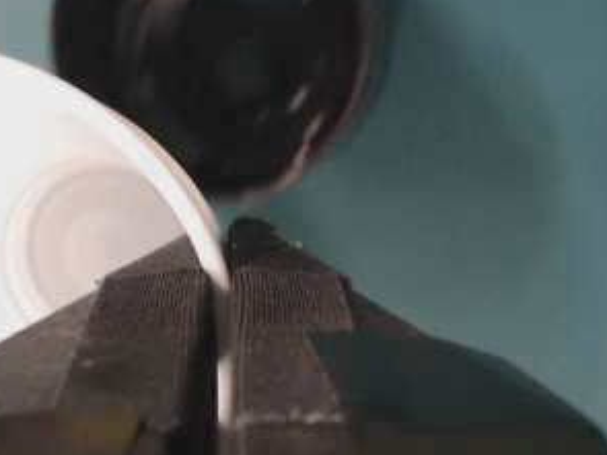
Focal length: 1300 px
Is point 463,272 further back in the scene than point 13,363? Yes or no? yes
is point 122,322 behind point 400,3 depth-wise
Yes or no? no
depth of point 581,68 33.5 centimetres
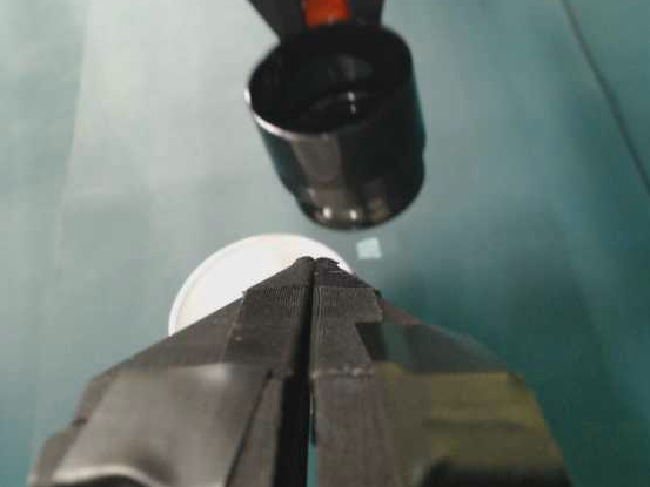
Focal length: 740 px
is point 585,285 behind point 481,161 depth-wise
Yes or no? no
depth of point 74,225 45.8 centimetres
